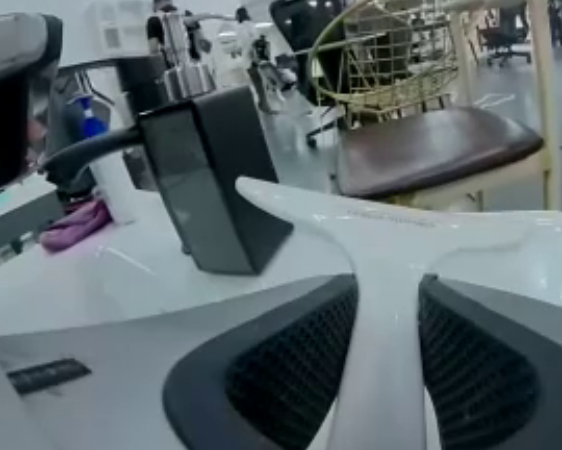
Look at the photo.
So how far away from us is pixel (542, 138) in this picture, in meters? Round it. The depth is 0.35 m.
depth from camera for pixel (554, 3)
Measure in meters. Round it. Approximately 3.03 m.
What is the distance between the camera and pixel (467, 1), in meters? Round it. Close to 0.47 m.
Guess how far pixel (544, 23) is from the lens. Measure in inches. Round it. 10 in.
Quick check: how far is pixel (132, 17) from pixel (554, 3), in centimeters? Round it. Straight line: 666 cm.
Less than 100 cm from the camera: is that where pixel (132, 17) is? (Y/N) N
